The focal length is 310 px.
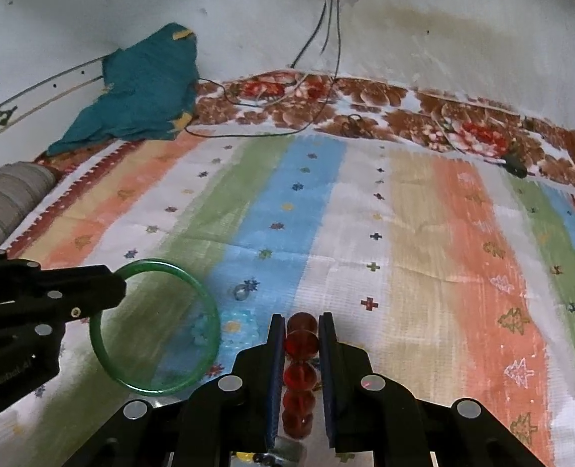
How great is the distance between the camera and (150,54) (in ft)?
3.025

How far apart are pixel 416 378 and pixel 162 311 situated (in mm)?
292

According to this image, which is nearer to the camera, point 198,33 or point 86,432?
point 86,432

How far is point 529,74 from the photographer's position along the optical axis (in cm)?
67.0

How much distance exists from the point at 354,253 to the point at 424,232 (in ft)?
0.407

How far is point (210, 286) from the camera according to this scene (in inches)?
14.68

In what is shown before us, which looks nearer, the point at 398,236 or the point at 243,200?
the point at 398,236

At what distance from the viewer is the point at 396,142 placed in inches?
27.52

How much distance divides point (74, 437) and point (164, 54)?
44.57 inches

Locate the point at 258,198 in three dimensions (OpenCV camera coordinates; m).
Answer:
(-0.048, -0.058, 0.517)

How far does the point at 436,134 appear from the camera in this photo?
720 millimetres

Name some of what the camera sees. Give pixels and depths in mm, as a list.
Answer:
- stained white wall (482, 14): 622 mm

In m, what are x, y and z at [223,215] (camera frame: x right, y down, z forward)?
(-0.101, -0.028, 0.483)

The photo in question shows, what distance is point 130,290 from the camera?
360 mm

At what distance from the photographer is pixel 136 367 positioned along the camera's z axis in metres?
0.275

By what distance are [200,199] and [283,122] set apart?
0.383 metres

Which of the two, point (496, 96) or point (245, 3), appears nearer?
point (496, 96)

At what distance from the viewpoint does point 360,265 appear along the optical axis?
1.266ft
